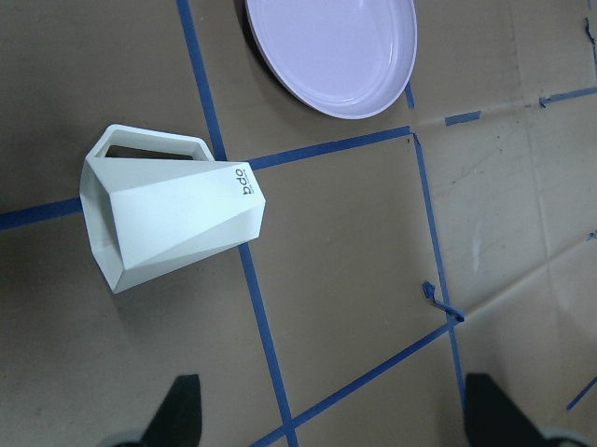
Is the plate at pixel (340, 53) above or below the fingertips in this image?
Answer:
above
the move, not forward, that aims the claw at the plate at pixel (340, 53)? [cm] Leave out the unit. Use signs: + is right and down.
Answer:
[2.7, -19.8]
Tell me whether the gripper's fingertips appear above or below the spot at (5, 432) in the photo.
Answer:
above
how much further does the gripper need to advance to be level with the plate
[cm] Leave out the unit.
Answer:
28.8
